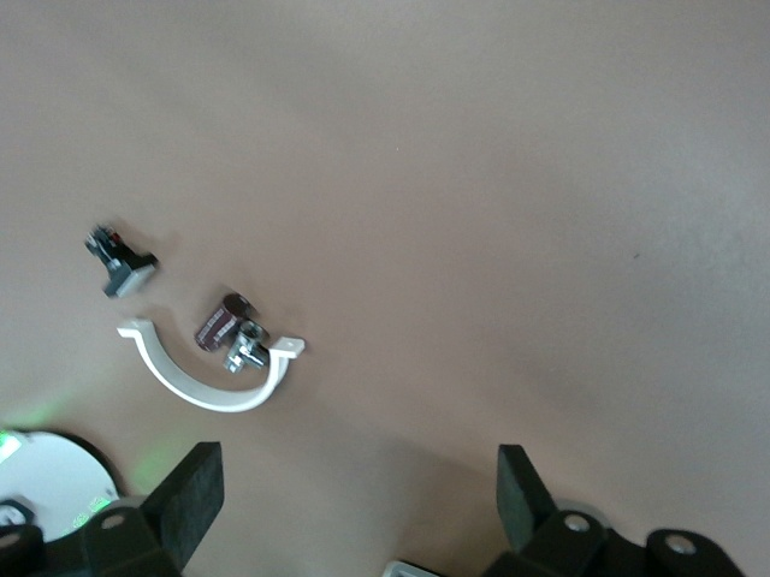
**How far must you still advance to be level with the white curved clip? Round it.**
approx. 31 centimetres

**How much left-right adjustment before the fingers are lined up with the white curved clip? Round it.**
left by 25 centimetres

